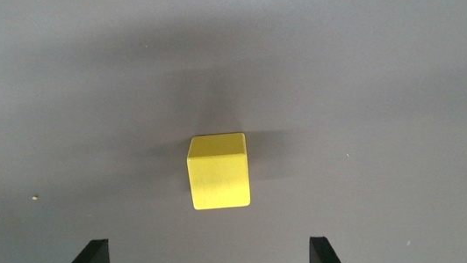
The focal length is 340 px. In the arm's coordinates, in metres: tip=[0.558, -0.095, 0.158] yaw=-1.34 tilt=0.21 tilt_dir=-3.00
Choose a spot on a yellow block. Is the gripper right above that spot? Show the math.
Yellow block: at (217, 157)
Where the gripper would land: (222, 127)
Error right in the image ≈ -0.002 m
Error up in the image ≈ -0.009 m
Image right, in the arm's axes = (cos(yaw), sin(yaw)) = (cos(-1.34), sin(-1.34)) = (0.229, -0.973)
Image up, in the arm's axes = (-sin(yaw), cos(yaw)) = (0.973, 0.229)
Move = error right × image right + error up × image up = -0.002 × (0.229, -0.973) + (-0.009) × (0.973, 0.229) = (-0.009, 0.000) m
New position = tip + move = (0.558, -0.095) + (-0.009, 0.000) = (0.549, -0.095) m
Length of the move = √((-0.009)² + 0.000²) = 0.009 m
Lined up (within 0.02 m)? 0.009 < 0.02, so yes
